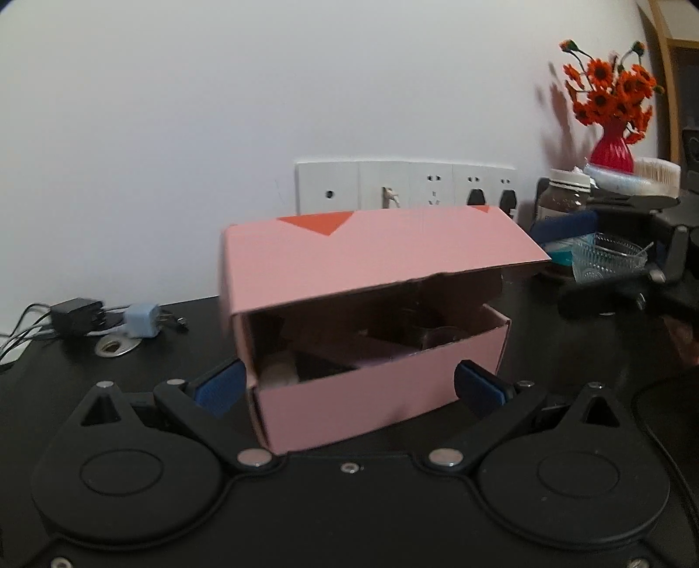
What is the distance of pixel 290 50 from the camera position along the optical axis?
13.74 inches

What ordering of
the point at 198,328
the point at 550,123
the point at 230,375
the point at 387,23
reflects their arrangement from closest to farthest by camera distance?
the point at 230,375 → the point at 198,328 → the point at 387,23 → the point at 550,123

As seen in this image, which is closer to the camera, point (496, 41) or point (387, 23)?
point (387, 23)

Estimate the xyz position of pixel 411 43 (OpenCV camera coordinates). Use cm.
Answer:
(9.7, -37.8, 40.0)

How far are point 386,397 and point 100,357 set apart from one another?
287 millimetres

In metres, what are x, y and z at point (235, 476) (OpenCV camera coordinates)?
(-0.024, 0.039, 0.056)

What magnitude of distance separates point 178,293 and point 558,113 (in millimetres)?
831

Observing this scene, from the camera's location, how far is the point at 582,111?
505mm

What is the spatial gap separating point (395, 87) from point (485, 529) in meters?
0.508

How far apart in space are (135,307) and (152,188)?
0.159m

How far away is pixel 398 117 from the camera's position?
437mm

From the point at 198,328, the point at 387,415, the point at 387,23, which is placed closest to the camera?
the point at 387,415

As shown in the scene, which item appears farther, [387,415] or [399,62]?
[399,62]

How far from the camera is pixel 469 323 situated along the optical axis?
0.239m

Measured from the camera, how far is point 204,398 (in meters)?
0.096

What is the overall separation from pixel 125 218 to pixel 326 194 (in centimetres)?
27.7

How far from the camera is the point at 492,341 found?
8.28 inches

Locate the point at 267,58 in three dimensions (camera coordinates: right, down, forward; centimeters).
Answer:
(-10.9, -29.7, 34.3)

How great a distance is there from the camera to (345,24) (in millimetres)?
358

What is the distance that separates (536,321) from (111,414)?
0.382 meters

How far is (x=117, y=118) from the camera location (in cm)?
29.4

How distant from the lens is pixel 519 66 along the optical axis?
18.93 inches
